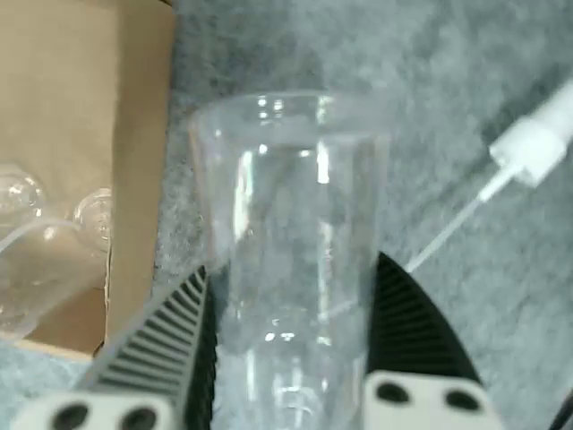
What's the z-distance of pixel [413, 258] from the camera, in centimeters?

That's 19.1 centimeters.

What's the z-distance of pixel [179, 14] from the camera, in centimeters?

That's 16.3 centimeters.

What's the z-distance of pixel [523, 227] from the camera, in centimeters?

That's 18.2 centimeters.

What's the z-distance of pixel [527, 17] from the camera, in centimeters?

That's 15.8 centimeters.

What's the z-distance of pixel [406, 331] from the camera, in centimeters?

That's 11.4 centimeters.

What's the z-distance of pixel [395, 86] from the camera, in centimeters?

That's 16.8 centimeters.

